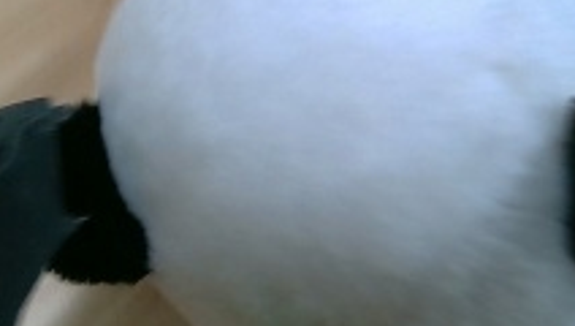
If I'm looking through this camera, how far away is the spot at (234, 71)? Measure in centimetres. 8.5cm.
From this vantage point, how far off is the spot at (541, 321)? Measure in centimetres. 8.8cm.
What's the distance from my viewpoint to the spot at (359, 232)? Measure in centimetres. 8.7cm.
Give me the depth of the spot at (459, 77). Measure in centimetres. 8.8cm.
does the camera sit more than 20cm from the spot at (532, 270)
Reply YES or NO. NO.
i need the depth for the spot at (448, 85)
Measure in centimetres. 8.8cm.
